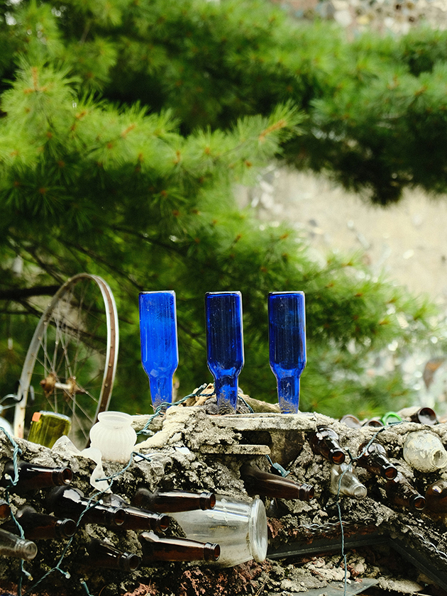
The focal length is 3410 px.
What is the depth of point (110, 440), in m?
5.174
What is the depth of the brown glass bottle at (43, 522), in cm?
505.6
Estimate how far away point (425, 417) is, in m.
5.512
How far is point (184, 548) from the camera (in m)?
5.097
